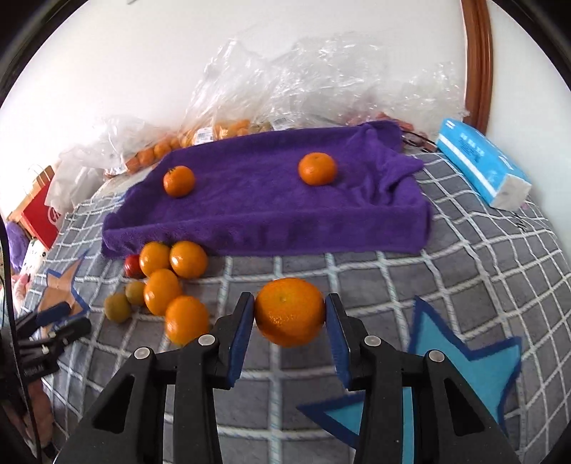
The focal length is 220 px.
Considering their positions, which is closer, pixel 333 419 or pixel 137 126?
pixel 333 419

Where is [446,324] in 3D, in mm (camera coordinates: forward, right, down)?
(117, 109, 57)

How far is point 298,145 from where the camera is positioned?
11.98 inches

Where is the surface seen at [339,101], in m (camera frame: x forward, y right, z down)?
(0.296, 0.081, -0.230)

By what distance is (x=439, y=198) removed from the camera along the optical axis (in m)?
0.211

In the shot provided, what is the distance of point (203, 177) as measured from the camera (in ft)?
0.947

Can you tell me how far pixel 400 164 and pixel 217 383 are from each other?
0.226m

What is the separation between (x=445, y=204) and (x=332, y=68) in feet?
0.811

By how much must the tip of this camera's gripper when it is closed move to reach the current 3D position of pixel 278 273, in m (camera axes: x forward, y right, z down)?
(0.042, -0.010, -0.012)

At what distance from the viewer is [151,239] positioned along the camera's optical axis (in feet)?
0.580

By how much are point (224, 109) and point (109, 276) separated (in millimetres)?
356

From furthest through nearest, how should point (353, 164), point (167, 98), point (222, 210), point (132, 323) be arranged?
1. point (167, 98)
2. point (353, 164)
3. point (222, 210)
4. point (132, 323)

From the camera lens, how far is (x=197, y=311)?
0.130 m

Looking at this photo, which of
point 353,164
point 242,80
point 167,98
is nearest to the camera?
point 353,164

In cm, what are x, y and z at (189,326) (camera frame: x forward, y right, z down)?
(12.2, -6.4, 5.2)

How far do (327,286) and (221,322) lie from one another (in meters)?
0.089

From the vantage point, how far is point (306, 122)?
13.10 inches

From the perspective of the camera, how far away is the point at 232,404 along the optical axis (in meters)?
0.100

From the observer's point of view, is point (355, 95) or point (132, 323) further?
point (355, 95)

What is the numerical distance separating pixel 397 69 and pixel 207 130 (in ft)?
1.422

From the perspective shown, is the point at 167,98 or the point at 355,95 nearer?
the point at 355,95

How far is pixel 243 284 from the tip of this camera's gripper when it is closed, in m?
0.053

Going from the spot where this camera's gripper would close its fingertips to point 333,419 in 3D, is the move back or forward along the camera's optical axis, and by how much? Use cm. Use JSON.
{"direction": "back", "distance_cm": 4.0}

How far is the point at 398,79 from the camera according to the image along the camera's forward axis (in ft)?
1.133

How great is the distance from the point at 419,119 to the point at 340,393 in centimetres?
46.1

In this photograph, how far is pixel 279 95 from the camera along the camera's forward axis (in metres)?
0.319

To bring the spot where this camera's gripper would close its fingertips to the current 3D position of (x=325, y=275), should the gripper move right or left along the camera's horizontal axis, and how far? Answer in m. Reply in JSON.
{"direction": "right", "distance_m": 0.026}
